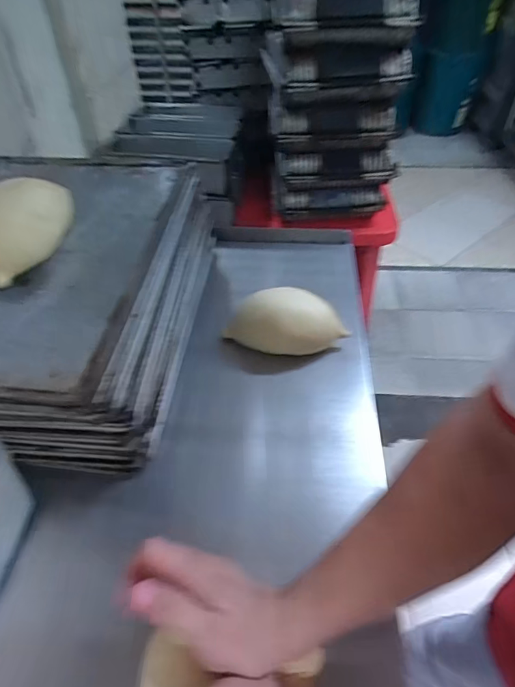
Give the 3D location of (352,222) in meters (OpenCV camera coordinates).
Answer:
(0.249, -0.318, 1.129)

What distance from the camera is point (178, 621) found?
0.288m

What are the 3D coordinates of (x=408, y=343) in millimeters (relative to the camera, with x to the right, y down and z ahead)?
(648, -1, 1832)

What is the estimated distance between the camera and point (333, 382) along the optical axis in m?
0.577

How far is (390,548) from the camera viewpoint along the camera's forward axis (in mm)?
320

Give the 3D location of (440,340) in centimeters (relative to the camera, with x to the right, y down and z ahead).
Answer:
(79.8, -1.3, 186.3)

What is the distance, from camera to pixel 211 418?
0.531 metres

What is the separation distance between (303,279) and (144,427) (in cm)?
40.0

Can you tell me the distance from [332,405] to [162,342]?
0.228m

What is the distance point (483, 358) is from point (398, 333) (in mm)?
356

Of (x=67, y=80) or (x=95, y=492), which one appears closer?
(x=95, y=492)

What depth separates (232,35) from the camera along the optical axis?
135.2cm

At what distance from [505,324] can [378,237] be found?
1137 mm

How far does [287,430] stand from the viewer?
52.0cm

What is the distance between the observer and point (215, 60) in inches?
52.41

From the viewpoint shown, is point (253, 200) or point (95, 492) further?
point (253, 200)

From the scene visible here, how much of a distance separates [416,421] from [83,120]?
1.389m

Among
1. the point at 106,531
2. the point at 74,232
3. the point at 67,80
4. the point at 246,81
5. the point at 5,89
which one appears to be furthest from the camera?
the point at 246,81

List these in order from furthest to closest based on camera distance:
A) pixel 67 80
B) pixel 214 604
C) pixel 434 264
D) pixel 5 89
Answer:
pixel 434 264 > pixel 67 80 > pixel 5 89 > pixel 214 604

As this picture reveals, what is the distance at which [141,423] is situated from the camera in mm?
446

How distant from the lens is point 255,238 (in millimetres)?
818

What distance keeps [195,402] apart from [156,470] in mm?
96
